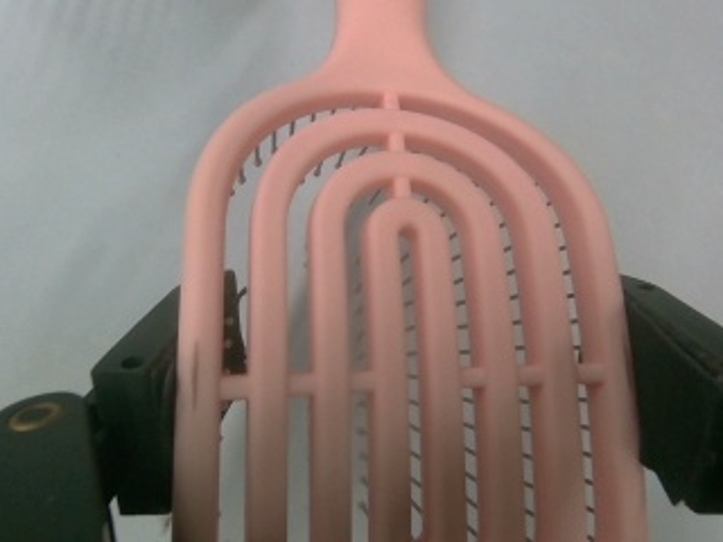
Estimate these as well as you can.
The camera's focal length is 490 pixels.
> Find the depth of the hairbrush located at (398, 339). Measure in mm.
70 mm
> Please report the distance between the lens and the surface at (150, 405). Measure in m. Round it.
0.06 m
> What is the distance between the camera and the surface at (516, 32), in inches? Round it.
7 in
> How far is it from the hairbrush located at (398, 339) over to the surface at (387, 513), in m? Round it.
0.02 m
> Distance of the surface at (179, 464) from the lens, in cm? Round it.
6 cm
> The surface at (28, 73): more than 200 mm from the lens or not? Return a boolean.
False
